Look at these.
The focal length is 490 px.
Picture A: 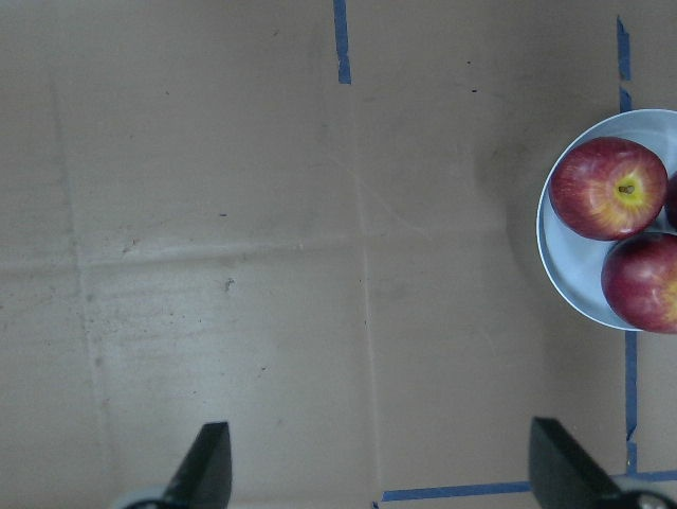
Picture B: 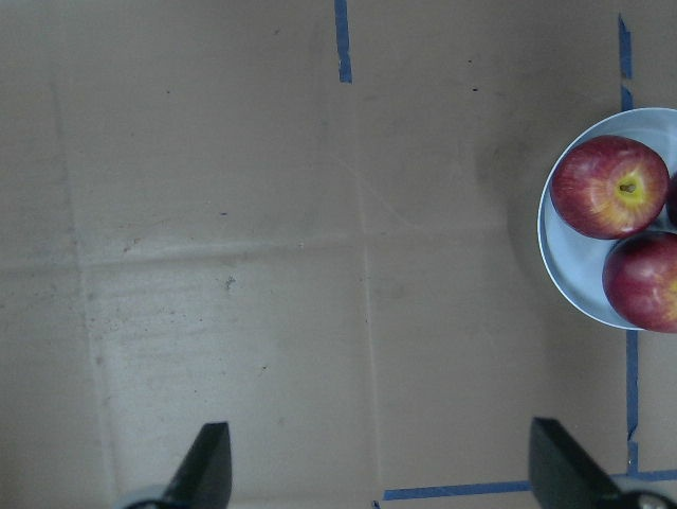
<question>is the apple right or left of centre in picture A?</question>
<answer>right</answer>
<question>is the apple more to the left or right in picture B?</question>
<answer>right</answer>
